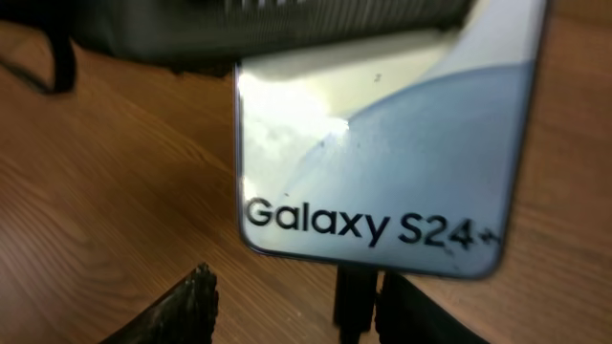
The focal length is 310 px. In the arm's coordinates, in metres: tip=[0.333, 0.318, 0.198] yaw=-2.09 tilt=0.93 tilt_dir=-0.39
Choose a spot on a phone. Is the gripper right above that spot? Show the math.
Phone: pixel (381, 118)
Spot straight below the gripper: (302, 284)
Error right in the picture ≈ 0.023 m
Error up in the picture ≈ 0.030 m
Picture right, in the arm's axes = (cos(yaw), sin(yaw)) = (cos(-2.09), sin(-2.09)) = (-0.496, -0.868)
Picture up, in the arm's axes = (-sin(yaw), cos(yaw)) = (0.868, -0.496)
Move = error right × picture right + error up × picture up = 0.023 × (-0.496, -0.868) + 0.030 × (0.868, -0.496) = (0.015, -0.035) m
Target = tip + move = (0.333, 0.318) + (0.015, -0.035) = (0.348, 0.283) m
Length of the move = √(0.015² + (-0.035)²) = 0.038 m
Lined up (within 0.02 m)? 0.038 ≥ 0.02, so no
